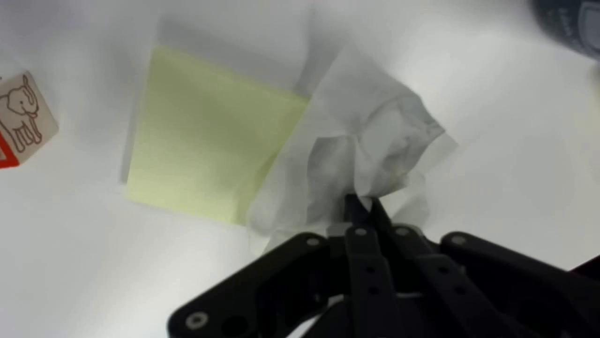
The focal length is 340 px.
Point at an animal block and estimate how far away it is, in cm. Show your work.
Location: (26, 112)
Edges: (29, 72), (29, 158)
Size in pixels = 158 - 72 = 86 px
Real size ~ 3.7 cm
Distance from the camera = focal length * real size / size in pixels = 340 * 3.7 / 86 = 14.6 cm
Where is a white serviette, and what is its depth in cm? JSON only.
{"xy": [389, 135], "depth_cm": 14.8}
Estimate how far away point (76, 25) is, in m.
0.136
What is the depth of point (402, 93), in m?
0.147
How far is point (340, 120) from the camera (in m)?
0.151
